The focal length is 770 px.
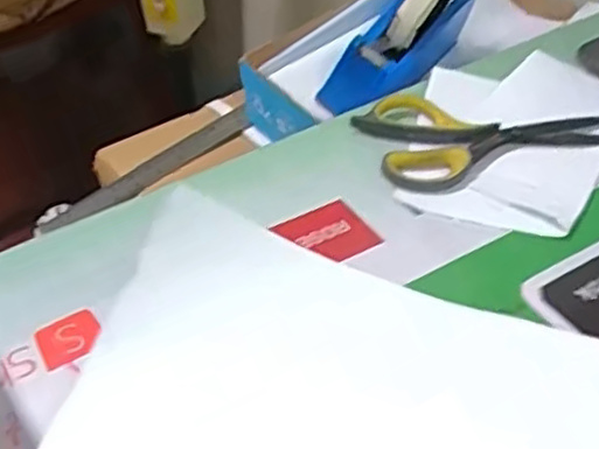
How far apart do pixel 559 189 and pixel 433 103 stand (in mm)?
106

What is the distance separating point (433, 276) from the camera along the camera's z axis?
421 millimetres

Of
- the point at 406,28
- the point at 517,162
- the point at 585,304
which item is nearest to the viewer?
the point at 585,304

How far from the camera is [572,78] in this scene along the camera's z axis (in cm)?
53.6

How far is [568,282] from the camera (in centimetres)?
41.7

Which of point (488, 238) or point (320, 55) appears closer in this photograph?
point (488, 238)

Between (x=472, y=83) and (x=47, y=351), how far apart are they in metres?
0.333

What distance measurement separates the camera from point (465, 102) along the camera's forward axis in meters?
0.529

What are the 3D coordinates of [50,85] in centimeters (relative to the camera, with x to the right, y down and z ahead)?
(-56.6, -31.4, 176.4)

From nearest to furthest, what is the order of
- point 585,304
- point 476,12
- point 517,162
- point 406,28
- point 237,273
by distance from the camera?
point 237,273 < point 585,304 < point 517,162 < point 406,28 < point 476,12

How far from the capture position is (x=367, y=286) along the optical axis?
345 millimetres

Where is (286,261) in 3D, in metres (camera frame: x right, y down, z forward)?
(-0.006, 0.017, 0.341)

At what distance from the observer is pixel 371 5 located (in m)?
0.766

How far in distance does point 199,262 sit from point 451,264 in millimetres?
162

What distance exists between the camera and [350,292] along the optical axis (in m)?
0.342

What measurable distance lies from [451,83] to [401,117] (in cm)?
5.2

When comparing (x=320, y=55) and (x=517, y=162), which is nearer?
(x=517, y=162)

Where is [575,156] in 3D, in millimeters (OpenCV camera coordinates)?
(172, -42, 492)

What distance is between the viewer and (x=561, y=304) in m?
0.409

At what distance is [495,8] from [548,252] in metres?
0.418

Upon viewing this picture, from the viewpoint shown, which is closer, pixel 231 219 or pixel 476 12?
pixel 231 219

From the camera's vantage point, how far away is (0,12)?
1.116 m
